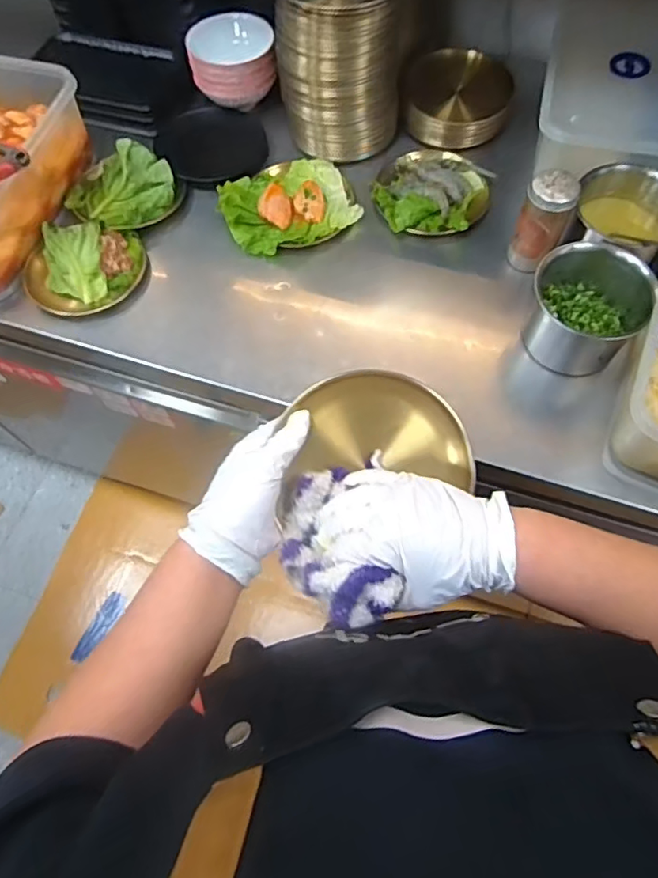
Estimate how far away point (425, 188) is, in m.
0.83
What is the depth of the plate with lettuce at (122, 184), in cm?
85.2
